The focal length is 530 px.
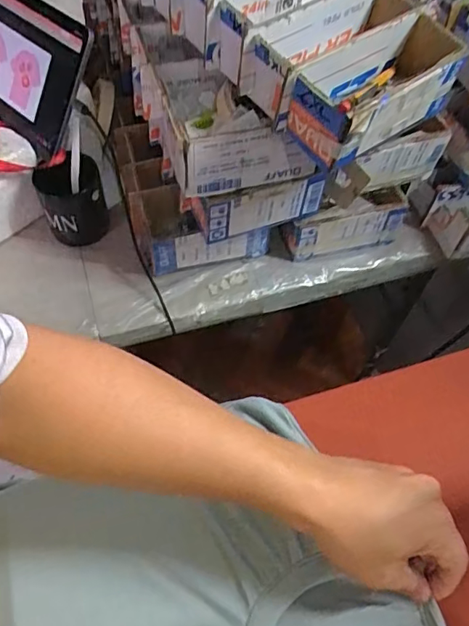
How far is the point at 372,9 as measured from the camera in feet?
1.736

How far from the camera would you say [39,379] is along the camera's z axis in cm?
29.4

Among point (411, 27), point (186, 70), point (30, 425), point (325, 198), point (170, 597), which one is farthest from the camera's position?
point (325, 198)

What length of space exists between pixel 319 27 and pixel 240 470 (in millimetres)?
422

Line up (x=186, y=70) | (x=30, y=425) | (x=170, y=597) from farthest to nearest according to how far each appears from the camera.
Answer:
(x=186, y=70) → (x=170, y=597) → (x=30, y=425)

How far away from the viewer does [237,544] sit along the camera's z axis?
40.3cm

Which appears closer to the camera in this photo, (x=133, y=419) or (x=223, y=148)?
(x=133, y=419)

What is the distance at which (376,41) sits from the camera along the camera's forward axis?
478 mm

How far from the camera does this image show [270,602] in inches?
15.19

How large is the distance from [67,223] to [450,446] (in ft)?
1.650

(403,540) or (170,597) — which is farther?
(170,597)

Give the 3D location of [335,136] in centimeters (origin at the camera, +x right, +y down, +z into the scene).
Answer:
(8.5, -14.8, 44.0)

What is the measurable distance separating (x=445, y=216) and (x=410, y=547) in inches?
20.31

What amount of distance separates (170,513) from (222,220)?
320 mm

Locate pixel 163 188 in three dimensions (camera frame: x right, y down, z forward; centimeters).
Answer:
(-9.3, -16.4, 68.8)

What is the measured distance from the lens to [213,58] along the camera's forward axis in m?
0.537

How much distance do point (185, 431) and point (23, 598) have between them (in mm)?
199

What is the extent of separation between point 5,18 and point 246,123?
393 mm

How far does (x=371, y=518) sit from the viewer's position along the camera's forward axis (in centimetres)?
33.5

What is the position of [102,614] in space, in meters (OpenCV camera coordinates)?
(-0.095, 0.218, 0.382)

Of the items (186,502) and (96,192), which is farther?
(96,192)

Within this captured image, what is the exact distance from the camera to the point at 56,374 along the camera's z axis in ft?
0.978

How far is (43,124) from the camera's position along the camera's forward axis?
0.673m
